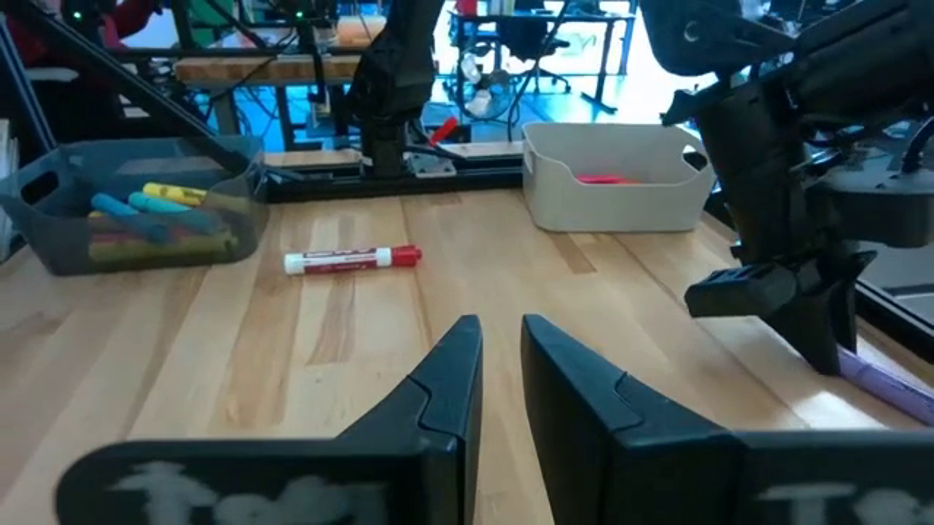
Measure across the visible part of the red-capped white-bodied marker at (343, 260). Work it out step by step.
True size ~ 12.0 cm
Endpoints: (283, 265), (420, 254)
Size in pixels = sqrt((420 - 283)**2 + (265 - 254)**2) = 137 px
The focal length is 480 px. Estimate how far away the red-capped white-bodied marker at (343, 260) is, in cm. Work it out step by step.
Depth = focal length * true size / size in pixels = 480 * 12.0 / 137 = 42.0 cm
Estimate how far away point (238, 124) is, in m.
1.498
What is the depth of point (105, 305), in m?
0.382
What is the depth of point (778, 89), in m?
0.286
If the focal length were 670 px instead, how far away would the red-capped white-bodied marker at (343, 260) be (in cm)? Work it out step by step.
Depth = focal length * true size / size in pixels = 670 * 12.0 / 137 = 58.7 cm
